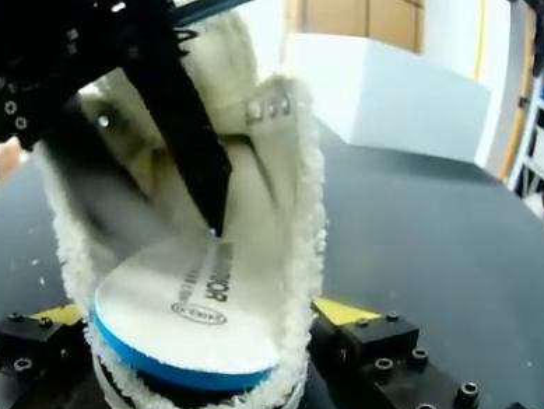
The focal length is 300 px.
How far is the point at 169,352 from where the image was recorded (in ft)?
0.202

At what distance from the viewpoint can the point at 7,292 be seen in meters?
0.103

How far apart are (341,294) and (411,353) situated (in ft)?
0.270

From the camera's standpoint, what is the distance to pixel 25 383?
4.4 centimetres

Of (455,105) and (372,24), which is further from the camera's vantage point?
(372,24)

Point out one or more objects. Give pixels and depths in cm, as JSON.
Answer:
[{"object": "insole", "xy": [185, 310], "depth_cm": 7.9}]

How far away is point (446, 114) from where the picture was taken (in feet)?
1.284

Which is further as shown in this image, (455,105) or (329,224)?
(455,105)

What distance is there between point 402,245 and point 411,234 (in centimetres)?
2.2

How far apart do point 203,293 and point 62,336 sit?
4.7cm

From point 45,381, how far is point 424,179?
0.373 m

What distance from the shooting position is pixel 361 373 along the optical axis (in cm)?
7.0

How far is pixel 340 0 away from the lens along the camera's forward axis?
120.2cm

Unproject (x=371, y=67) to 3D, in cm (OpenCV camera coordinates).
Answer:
(13.4, -16.8, 33.6)

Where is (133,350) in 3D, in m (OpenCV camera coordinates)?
(-0.031, 0.035, 0.059)

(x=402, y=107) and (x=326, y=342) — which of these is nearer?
(x=326, y=342)

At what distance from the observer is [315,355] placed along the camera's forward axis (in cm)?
9.6

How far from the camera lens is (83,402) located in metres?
0.076
